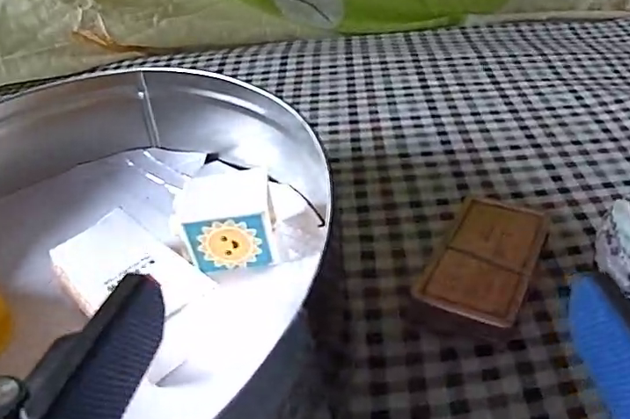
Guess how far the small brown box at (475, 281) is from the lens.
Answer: That's 203 mm.
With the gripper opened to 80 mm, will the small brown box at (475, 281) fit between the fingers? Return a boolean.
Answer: true
